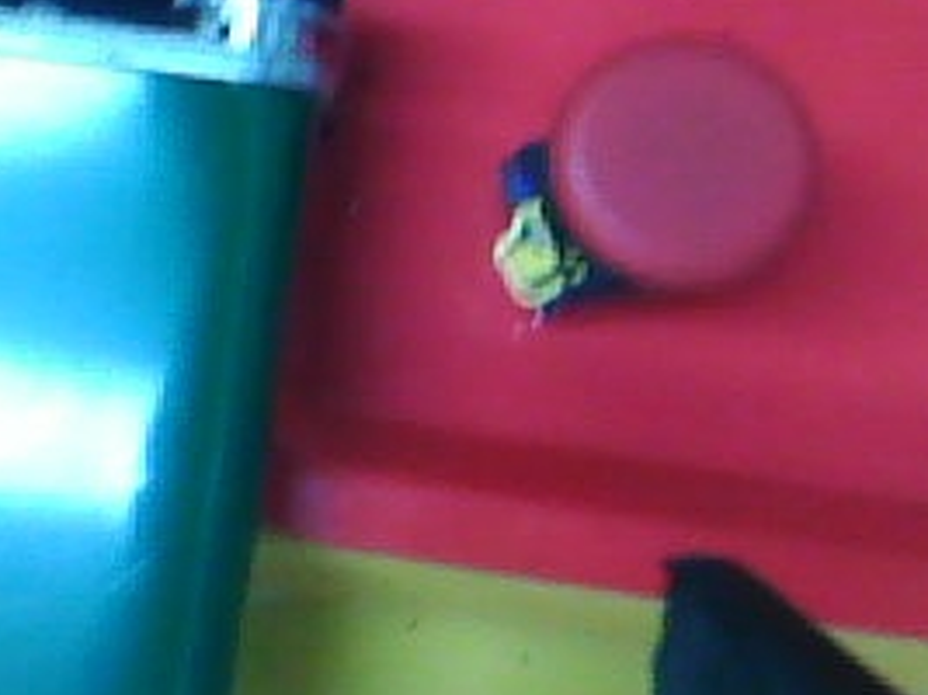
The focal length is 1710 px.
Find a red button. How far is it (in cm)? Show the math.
Location: (686, 154)
Edges: (554, 163), (815, 163)
Size in pixels = 815 - 554 = 261 px
Real size ≈ 3.6 cm
Depth = focal length × real size / size in pixels = 1710 × 3.6 / 261 = 23.6 cm
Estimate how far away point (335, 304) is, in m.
0.32
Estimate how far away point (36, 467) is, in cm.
25.1
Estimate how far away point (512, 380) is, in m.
0.32
